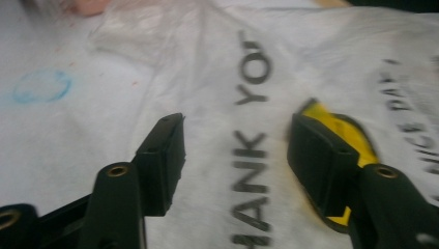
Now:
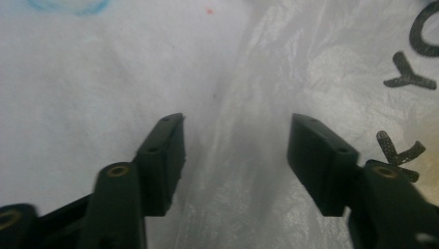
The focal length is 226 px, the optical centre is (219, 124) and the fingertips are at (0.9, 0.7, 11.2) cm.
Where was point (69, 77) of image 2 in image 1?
[44, 138]
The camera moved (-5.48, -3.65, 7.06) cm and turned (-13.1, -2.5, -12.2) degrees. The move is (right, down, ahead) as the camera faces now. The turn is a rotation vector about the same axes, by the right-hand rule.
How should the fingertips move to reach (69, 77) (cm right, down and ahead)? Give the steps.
Match in image 1: (44, 138)
Lens distortion: small
With the camera's turn undone = (44, 138) rotated by (13.1, 2.5, 12.2) degrees = (61, 50)
Disparity in y = 50 - 77 = -27 px
Pixels from centre = 50 - 124 = -74 px
Depth = (focal length × move down - pixels from centre × move ahead) / disparity = (226 × (-3.65) - (-74) × 7.06) / (-27) = (-824.9 - (-522.44)) / (-27) = -302.46 / (-27) = 11.2 cm
Right of the camera = (x - centre x) × depth / focal length = (69 - 219) × 11.2 / 226 = -7.4 cm
Down from the camera = (y - centre y) × depth / focal length = (77 - 124) × 11.2 / 226 = -2.3 cm
Offset = (right, down, depth) - fingertips = (-7.4, -2.3, 11.2) - (0.9, 0.7, 11.2) = (-8.3, -3.0, 0.0) cm
Between the fingers? no
